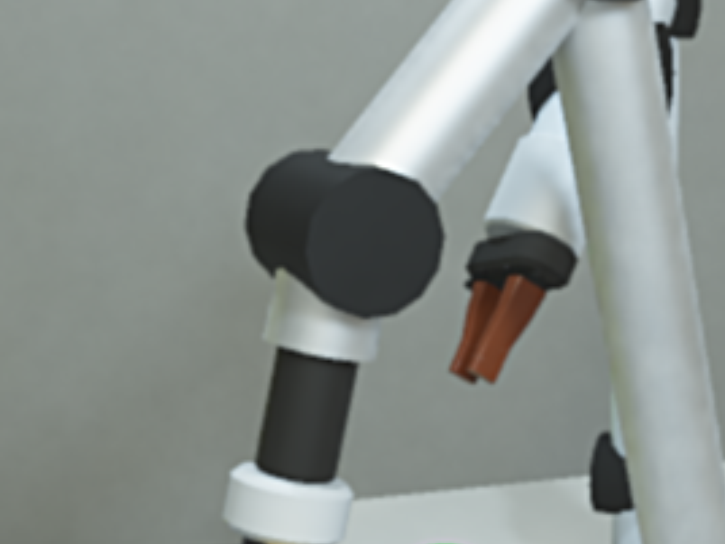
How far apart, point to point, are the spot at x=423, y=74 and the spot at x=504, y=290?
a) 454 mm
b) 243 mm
b) 243 mm
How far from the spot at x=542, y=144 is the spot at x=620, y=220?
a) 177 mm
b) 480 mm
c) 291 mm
a) 177 mm
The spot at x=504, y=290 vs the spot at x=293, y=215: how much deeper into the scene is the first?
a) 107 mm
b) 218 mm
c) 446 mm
b) 218 mm
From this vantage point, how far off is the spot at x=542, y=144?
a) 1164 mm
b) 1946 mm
a) 1164 mm
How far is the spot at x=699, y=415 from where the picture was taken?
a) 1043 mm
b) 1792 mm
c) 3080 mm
a) 1043 mm
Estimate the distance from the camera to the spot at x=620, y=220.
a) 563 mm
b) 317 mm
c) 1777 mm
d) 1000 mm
d) 1000 mm
